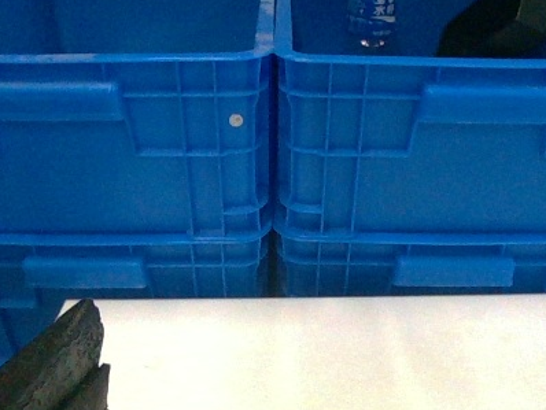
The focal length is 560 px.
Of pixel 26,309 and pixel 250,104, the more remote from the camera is pixel 26,309.
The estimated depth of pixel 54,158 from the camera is 0.427 m.
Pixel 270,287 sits 0.530 m from the camera.
